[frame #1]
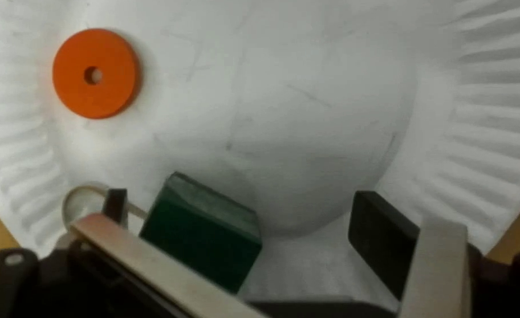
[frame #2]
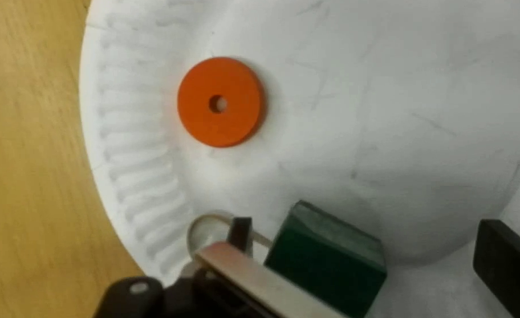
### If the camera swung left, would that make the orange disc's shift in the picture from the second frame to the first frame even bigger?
No

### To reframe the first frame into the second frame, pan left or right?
Left

